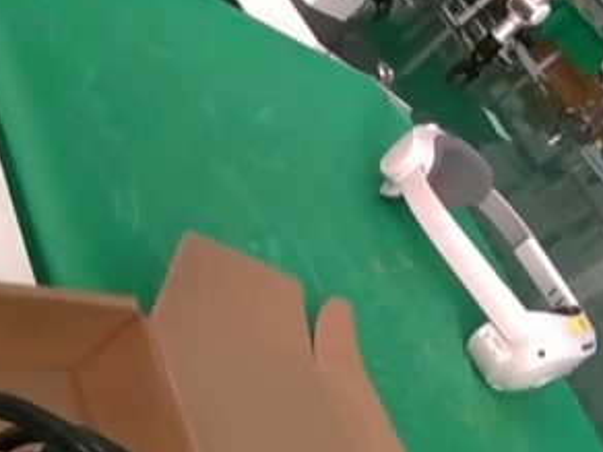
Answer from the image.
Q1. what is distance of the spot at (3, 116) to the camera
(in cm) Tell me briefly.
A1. Close to 44.7 cm.

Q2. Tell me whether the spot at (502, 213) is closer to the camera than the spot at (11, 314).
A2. No.

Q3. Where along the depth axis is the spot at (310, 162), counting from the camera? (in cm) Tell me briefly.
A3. I'd estimate 69.1 cm.

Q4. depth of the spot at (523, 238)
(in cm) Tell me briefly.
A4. Somewhere near 80.6 cm.

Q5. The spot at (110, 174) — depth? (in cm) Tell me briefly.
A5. It's 47.5 cm away.

